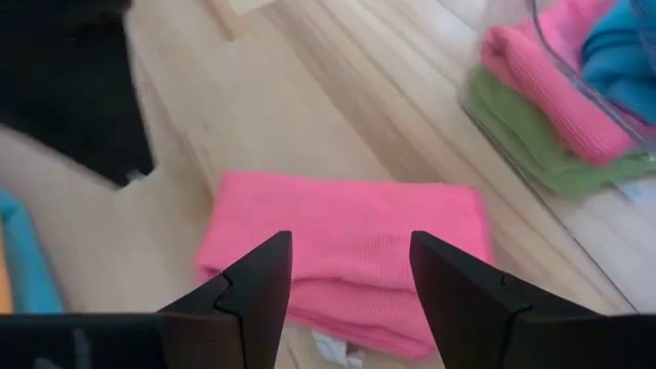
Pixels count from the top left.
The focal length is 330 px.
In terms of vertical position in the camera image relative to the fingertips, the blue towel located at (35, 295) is further down.
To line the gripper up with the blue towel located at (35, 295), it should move 6.9 inches left and 2.7 inches down.
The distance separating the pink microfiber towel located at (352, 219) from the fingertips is 2.7 inches.
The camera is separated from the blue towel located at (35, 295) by 7.4 inches.
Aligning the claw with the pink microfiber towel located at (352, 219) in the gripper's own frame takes 0.2 inches right and 0.9 inches down.
